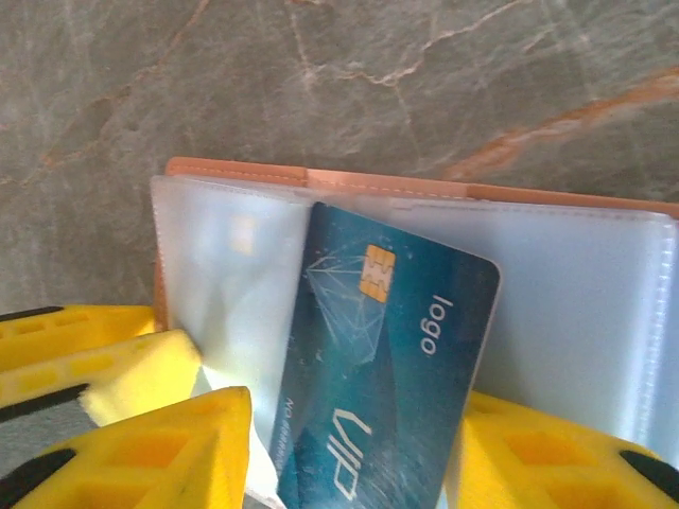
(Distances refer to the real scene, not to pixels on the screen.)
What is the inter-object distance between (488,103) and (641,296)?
5.1 centimetres

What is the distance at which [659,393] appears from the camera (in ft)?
0.23

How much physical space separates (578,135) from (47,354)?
6.23 inches

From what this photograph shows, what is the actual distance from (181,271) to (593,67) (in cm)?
12.1

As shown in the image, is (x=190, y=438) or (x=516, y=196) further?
(x=516, y=196)

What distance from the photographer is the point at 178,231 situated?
0.430 ft

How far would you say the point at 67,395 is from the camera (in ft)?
0.32

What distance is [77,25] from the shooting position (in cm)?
17.4

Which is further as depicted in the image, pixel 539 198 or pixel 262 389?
pixel 262 389

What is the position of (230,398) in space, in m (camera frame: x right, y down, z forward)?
(-0.023, 0.029, 0.082)

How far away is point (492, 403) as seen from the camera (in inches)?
3.17

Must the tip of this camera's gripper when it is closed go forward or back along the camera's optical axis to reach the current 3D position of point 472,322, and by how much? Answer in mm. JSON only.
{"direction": "back", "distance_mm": 20}

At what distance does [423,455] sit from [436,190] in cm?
5.9

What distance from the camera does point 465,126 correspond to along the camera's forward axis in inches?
3.80

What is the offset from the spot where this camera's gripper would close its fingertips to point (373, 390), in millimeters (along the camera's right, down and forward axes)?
(6, -5, -4)

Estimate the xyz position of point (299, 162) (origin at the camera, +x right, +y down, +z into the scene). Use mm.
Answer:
(-13, -26, 120)

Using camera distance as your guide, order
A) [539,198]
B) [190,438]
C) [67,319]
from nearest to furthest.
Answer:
1. [190,438]
2. [539,198]
3. [67,319]

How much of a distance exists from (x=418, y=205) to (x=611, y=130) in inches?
1.61

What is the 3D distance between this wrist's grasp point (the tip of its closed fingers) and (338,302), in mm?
23

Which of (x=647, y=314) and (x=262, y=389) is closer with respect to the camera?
(x=647, y=314)

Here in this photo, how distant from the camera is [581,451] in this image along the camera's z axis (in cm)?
6.5

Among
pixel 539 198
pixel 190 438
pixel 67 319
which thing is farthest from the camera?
pixel 67 319

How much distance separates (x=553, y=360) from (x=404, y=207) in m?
0.04

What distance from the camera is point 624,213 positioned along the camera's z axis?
7.3cm

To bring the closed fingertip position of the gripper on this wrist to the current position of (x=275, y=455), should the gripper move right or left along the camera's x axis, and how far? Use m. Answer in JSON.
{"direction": "left", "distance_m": 0.019}

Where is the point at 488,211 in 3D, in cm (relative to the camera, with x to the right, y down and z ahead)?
(2.9, -0.8, 8.4)

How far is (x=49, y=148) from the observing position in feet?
0.63
